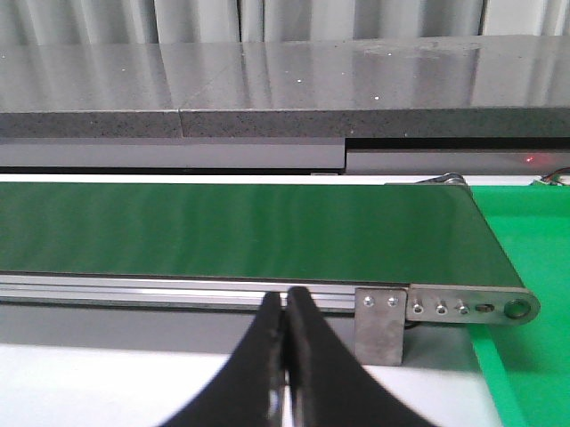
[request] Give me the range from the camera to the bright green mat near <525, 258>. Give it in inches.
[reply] 16.7 in
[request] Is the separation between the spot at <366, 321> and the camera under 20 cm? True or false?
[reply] False
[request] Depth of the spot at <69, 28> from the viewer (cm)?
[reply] 123.8 cm
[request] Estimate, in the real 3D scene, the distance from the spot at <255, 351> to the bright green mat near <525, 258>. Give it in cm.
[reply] 41.9 cm
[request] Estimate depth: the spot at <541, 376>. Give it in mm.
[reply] 305 mm
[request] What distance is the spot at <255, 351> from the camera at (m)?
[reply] 0.082 m
